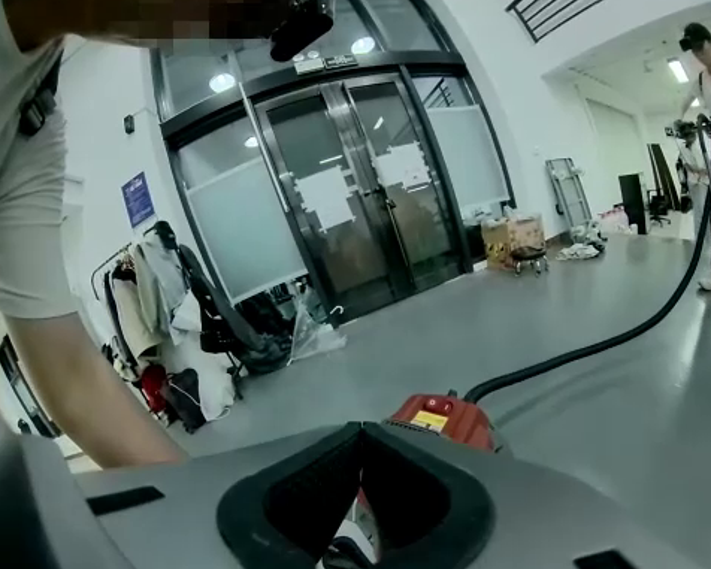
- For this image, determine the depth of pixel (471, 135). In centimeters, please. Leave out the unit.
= 233
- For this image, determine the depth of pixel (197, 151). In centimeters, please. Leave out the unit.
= 194
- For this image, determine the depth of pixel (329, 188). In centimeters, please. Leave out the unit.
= 216
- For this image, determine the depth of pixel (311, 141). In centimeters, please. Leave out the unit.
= 207
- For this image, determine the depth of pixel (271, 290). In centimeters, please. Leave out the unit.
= 239
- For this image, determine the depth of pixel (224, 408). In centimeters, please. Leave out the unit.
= 143
